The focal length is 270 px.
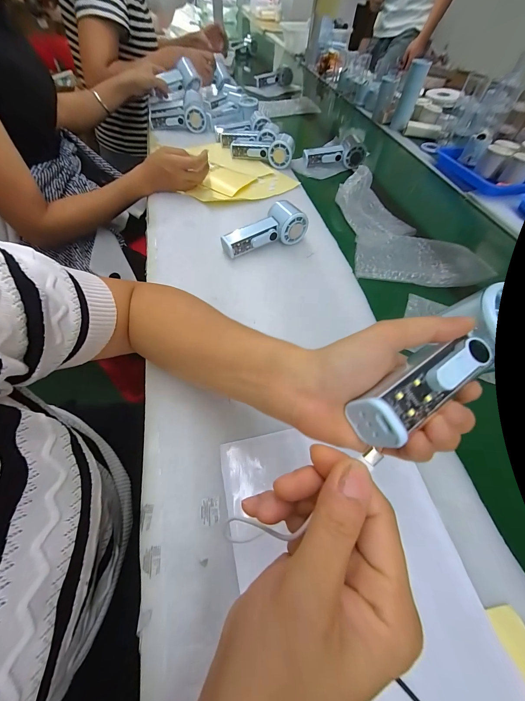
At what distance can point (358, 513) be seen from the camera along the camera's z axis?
4.54 inches

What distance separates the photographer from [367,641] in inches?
3.96

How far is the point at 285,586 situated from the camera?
10.4 cm

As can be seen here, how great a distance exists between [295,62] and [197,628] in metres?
2.39

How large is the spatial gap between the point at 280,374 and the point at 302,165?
0.74 meters

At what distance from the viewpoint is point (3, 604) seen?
152 mm

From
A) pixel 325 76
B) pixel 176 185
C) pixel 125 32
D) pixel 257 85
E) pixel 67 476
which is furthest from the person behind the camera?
pixel 325 76

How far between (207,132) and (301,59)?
4.377 feet

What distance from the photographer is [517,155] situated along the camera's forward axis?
666 millimetres

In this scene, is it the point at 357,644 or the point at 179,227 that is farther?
the point at 179,227

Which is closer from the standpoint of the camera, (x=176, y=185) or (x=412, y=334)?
(x=412, y=334)

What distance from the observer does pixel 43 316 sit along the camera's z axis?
0.19m

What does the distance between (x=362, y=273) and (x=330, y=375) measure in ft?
1.22

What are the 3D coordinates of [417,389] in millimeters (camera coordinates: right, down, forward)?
(92, 23, 156)

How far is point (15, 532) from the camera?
6.47 inches

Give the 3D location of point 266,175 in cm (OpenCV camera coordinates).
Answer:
(1.1, -43.1, 65.5)

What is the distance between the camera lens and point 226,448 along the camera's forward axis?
28.6cm

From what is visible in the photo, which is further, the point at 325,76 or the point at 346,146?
the point at 325,76

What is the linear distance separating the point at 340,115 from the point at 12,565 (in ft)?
5.35

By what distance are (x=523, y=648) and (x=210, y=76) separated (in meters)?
1.43

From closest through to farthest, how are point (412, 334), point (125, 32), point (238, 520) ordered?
point (412, 334)
point (238, 520)
point (125, 32)

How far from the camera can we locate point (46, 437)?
193 mm

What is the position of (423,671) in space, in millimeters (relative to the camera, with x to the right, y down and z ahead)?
(118, 236, 194)
